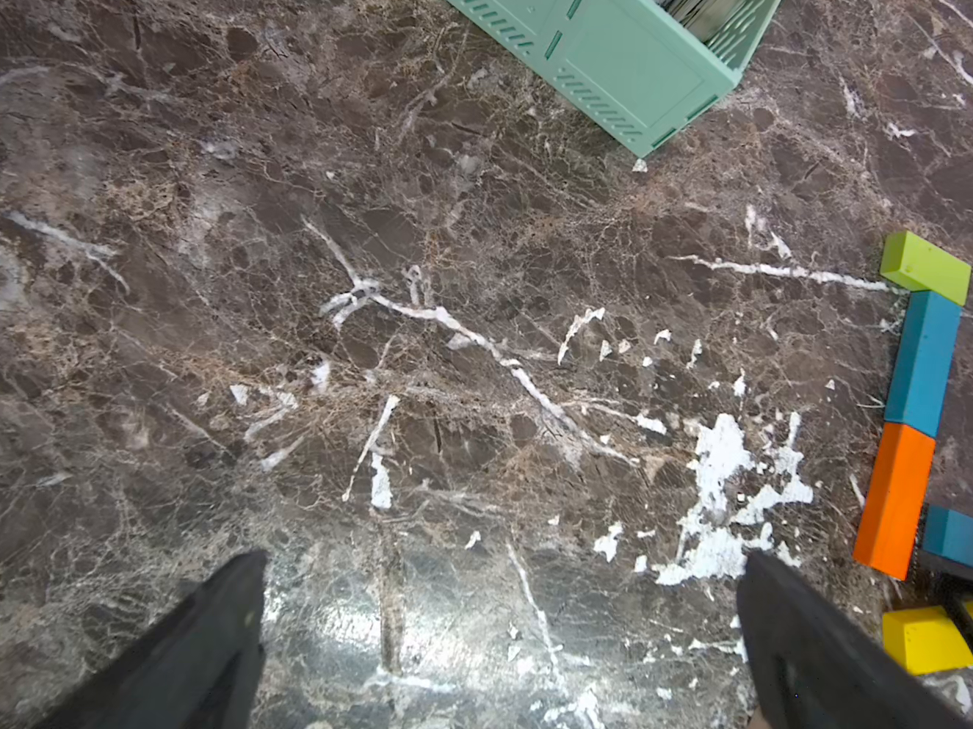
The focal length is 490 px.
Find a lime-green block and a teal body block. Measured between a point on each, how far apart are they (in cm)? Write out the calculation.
Lime-green block: at (918, 266), depth ≈ 34.0 cm
Teal body block: at (932, 315), depth ≈ 33.9 cm
Difference in the image plane ≈ 3.3 cm
Depth difference = 34.0 − 33.9 = 0.1 cm
Straight-line distance = √(difference in the image plane² + depth difference²) = √(3.3² + 0.1²) = 3.3 cm
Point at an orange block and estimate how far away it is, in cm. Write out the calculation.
Pixel: (903, 453)
Edges: (879, 569), (911, 427)
Size in the image = √((911 − 879)² + (569 − 427)²) = 146 px
Physical size ≈ 8.8 cm
Distance = focal length × physical size / size in the image = 490 × 8.8 / 146 = 29.5 cm
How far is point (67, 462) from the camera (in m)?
0.23
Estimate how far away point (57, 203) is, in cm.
24.0
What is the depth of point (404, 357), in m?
0.27
